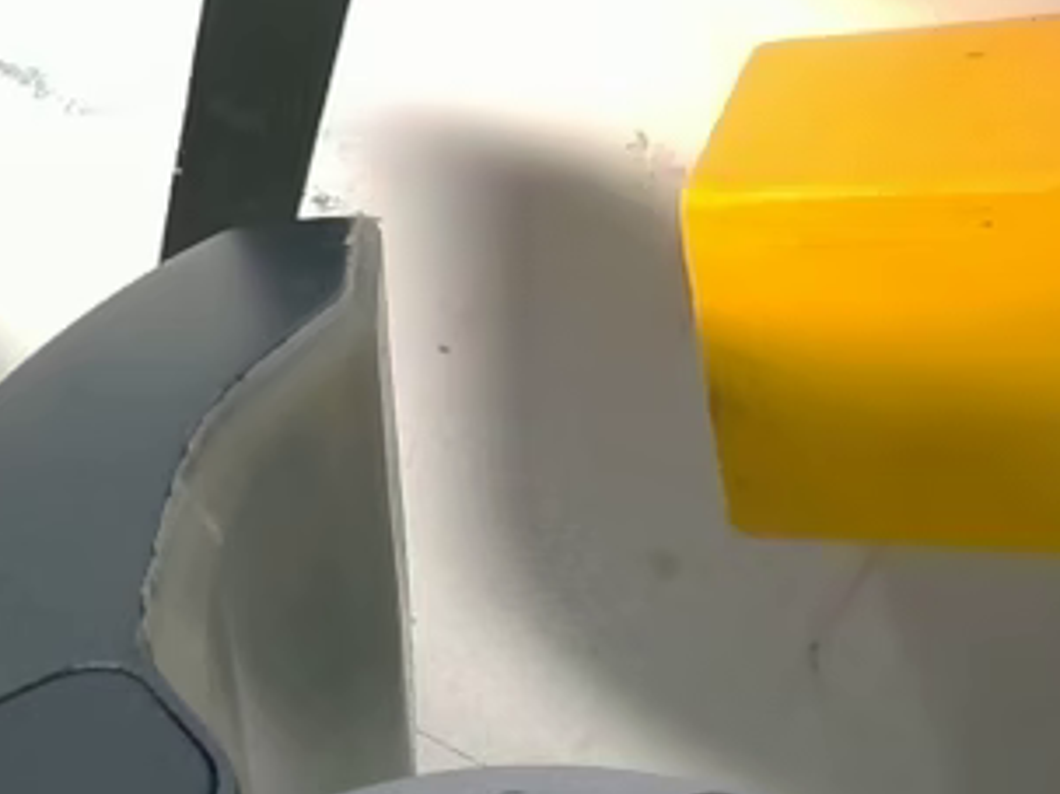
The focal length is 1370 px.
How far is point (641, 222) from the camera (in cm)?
17.3
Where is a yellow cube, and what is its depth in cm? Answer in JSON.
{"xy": [928, 215], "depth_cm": 11.7}
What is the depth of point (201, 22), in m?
0.183
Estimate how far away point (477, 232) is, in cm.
18.3
